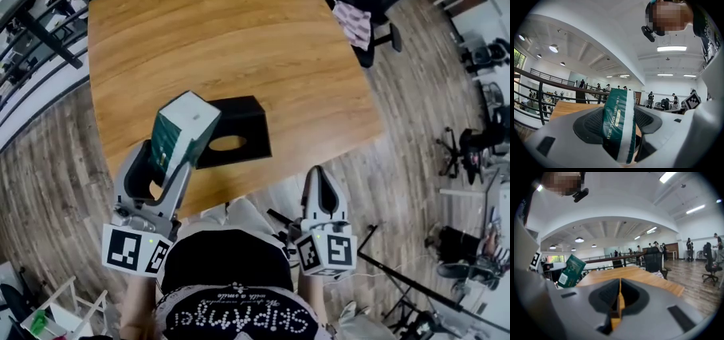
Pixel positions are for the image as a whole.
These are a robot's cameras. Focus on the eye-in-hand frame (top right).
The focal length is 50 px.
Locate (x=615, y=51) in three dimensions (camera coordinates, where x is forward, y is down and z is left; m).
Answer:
(1.476, -1.054, 0.098)

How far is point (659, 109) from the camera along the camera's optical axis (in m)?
3.372

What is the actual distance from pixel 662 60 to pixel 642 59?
4.607 feet

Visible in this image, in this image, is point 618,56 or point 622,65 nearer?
point 618,56

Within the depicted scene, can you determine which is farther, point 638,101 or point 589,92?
point 638,101

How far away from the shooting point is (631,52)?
92.31 inches

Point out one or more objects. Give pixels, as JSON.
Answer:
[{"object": "packet", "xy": [618, 123]}]

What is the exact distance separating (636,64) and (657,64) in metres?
1.835

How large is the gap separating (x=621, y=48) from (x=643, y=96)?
15.762ft

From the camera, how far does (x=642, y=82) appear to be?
4.064m

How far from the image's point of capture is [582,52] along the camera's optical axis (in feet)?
11.482

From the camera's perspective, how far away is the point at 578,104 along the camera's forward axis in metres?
0.628

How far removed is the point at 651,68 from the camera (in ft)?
12.088

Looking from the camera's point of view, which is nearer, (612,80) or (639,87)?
(639,87)

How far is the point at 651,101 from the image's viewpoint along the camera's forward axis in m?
3.600

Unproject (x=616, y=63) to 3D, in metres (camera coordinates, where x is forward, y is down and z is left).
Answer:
(4.391, -1.817, 0.244)

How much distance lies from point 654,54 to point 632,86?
4052 mm

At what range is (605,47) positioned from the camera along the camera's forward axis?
3.800 feet
